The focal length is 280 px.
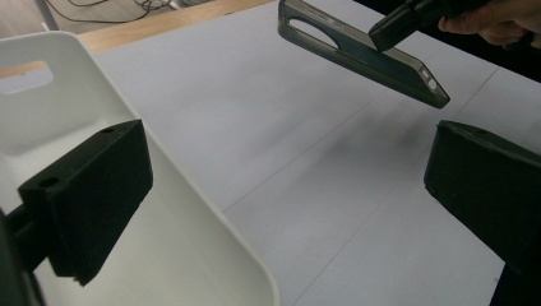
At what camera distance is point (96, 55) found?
1.205ft

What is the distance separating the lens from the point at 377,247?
237 mm

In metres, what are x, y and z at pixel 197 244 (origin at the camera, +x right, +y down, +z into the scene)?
(-0.054, 0.069, 0.208)

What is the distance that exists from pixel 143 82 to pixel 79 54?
10.8 centimetres

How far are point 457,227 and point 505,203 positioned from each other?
0.241m

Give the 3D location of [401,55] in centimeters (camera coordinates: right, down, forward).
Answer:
(13.7, -10.1, 28.5)

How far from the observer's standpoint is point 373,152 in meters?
0.312

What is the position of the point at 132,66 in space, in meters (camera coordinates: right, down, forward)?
(-0.179, -0.112, 0.359)

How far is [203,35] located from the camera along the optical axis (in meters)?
0.435

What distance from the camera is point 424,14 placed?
24.5 centimetres

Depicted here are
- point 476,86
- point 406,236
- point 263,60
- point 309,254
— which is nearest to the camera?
point 309,254

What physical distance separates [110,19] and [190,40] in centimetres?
143.0

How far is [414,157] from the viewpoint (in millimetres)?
314

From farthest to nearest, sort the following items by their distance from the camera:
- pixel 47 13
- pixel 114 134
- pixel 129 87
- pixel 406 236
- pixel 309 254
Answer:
1. pixel 47 13
2. pixel 129 87
3. pixel 406 236
4. pixel 309 254
5. pixel 114 134

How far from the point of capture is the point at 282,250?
0.738 feet

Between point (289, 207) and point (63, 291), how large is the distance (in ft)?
0.581

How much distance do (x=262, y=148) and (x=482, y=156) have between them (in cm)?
23.5

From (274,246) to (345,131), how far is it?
167 millimetres

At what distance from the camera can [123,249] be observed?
0.209m

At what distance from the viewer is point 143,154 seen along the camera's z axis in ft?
0.279

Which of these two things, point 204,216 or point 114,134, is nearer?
point 114,134

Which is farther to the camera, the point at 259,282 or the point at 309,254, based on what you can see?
the point at 309,254

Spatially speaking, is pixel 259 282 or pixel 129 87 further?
pixel 129 87
